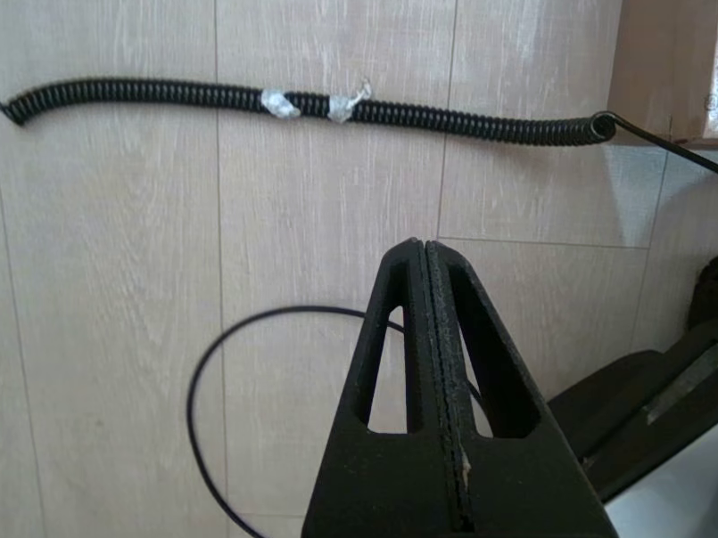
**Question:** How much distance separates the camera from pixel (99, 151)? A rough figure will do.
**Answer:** 0.45 metres

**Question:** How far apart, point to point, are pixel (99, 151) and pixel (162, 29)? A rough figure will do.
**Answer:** 0.10 metres

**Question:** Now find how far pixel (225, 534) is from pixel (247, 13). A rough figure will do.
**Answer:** 0.48 metres

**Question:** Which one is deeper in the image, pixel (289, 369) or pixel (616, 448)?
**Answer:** Pixel (289, 369)

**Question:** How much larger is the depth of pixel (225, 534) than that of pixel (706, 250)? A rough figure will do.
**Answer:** 0.08 metres

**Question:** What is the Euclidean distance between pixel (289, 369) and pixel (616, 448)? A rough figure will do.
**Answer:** 0.28 metres

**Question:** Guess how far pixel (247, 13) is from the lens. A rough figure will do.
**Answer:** 0.42 metres

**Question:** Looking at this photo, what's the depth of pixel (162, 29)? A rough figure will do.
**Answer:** 0.43 metres

